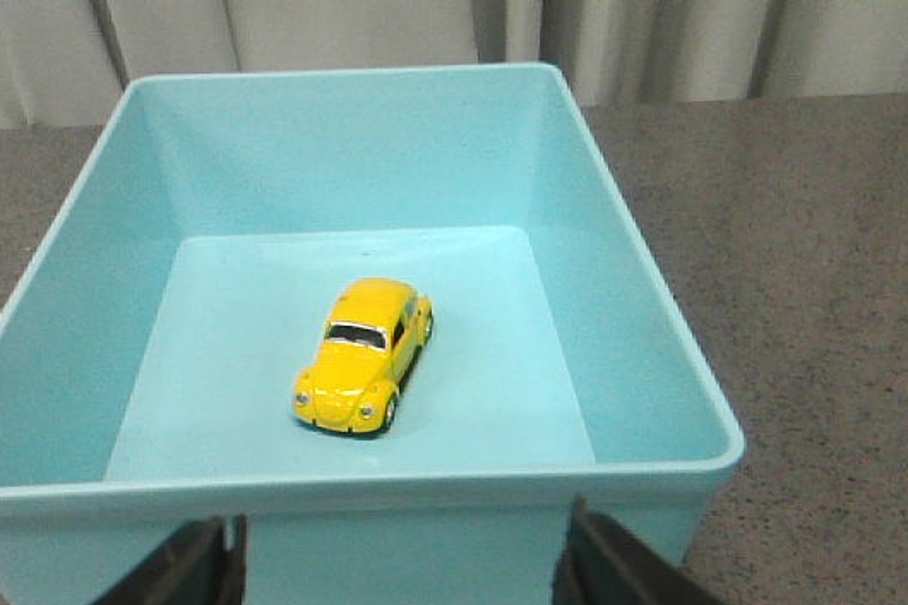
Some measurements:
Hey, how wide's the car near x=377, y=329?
4.4 centimetres
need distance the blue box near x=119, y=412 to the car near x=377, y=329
12.8 centimetres
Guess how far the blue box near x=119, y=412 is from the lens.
39.6 centimetres
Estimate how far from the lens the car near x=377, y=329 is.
39.1 centimetres
